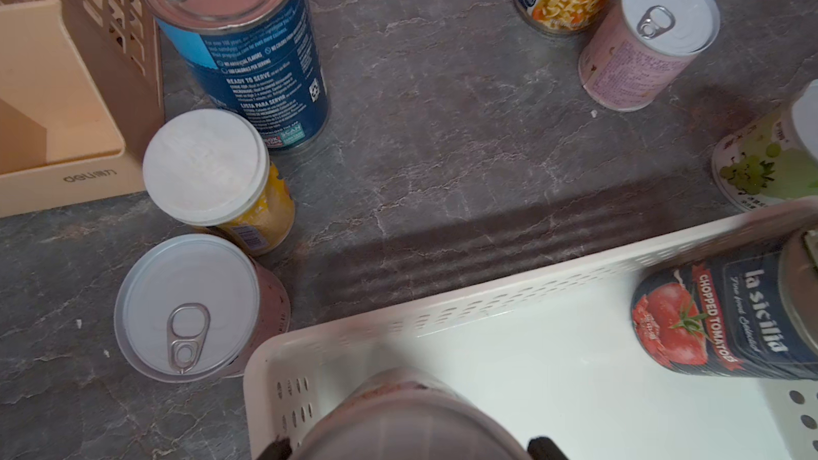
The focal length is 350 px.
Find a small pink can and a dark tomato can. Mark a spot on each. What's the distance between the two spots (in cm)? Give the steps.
Small pink can: at (660, 24), depth: about 25.6 cm
Dark tomato can: at (790, 306), depth: about 15.7 cm
Offset across the image: about 18.4 cm
Depth offset = 25.6 - 15.7 = 9.9 cm
Distance = sqrt(offset across the image^2 + depth offset^2) = sqrt(18.4^2 + 9.9^2) = 20.9 cm
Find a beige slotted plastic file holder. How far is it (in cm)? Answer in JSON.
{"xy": [41, 84], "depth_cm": 22.8}
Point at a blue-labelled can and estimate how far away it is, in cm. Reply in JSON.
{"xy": [229, 9], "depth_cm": 17.8}
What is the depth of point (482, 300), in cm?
19.0
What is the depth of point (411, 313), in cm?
17.2
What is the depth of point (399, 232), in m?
0.268
